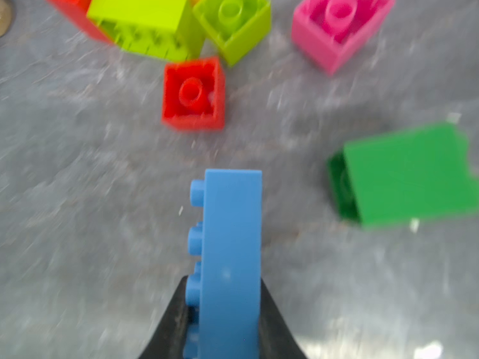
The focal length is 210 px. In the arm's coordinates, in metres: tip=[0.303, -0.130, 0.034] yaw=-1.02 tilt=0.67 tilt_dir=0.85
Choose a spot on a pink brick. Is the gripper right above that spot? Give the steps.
Pink brick: pixel (341, 20)
Going straight down, the gripper lands at: (231, 270)
Gap right in the image ≈ 0.064 m
Gap up in the image ≈ 0.121 m
Image right, in the arm's axes = (cos(yaw), sin(yaw)) = (cos(-1.02), sin(-1.02)) = (0.523, -0.852)
Image up, in the arm's axes = (-sin(yaw), cos(yaw)) = (0.852, 0.523)
Move = gap right × image right + gap up × image up = 0.064 × (0.523, -0.852) + 0.121 × (0.852, 0.523) = (0.137, 0.009) m
New position = tip + move = (0.303, -0.130) + (0.137, 0.009) = (0.440, -0.121) m
Length of the move = √(0.137² + 0.009²) = 0.137 m
Lined up (within 0.02 m)? 0.137 ≥ 0.02, so no
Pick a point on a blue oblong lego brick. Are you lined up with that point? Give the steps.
Blue oblong lego brick: pixel (230, 242)
Going straight down, the gripper lands at: (231, 270)
Gap right in the image ≈ 0.011 m
Gap up in the image ≈ 0.024 m
Image right, in the arm's axes = (cos(yaw), sin(yaw)) = (cos(-1.02), sin(-1.02)) = (0.523, -0.852)
Image up, in the arm's axes = (-sin(yaw), cos(yaw)) = (0.852, 0.523)
Move = gap right × image right + gap up × image up = 0.011 × (0.523, -0.852) + 0.024 × (0.852, 0.523) = (0.026, 0.003) m
New position = tip + move = (0.303, -0.130) + (0.026, 0.003) = (0.329, -0.127) m
Length of the move = √(0.026² + 0.003²) = 0.026 m
Lined up (within 0.02 m)? 0.026 ≥ 0.02, so no
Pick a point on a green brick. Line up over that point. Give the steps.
Green brick: pixel (408, 175)
Going straight down, the gripper lands at: (231, 270)
Gap right in the image ≈ 0.077 m
Gap up in the image ≈ 0.045 m
Image right, in the arm's axes = (cos(yaw), sin(yaw)) = (cos(-1.02), sin(-1.02)) = (0.523, -0.852)
Image up, in the arm's axes = (-sin(yaw), cos(yaw)) = (0.852, 0.523)
Move = gap right × image right + gap up × image up = 0.077 × (0.523, -0.852) + 0.045 × (0.852, 0.523) = (0.079, -0.042) m
New position = tip + move = (0.303, -0.130) + (0.079, -0.042) = (0.382, -0.172) m
Length of the move = √(0.079² + (-0.042)²) = 0.089 m
Lined up to begin with (within 0.02 m)? 0.089 ≥ 0.02, so no
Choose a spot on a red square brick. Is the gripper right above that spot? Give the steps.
Red square brick: pixel (193, 93)
Going straight down, the gripper lands at: (231, 270)
Gap right in the image ≈ -0.015 m
Gap up in the image ≈ 0.094 m
Image right, in the arm's axes = (cos(yaw), sin(yaw)) = (cos(-1.02), sin(-1.02)) = (0.523, -0.852)
Image up, in the arm's axes = (-sin(yaw), cos(yaw)) = (0.852, 0.523)
Move = gap right × image right + gap up × image up = -0.015 × (0.523, -0.852) + 0.094 × (0.852, 0.523) = (0.072, 0.062) m
New position = tip + move = (0.303, -0.130) + (0.072, 0.062) = (0.375, -0.068) m
Length of the move = √(0.072² + 0.062²) = 0.095 m
Lined up (within 0.02 m)? 0.095 ≥ 0.02, so no
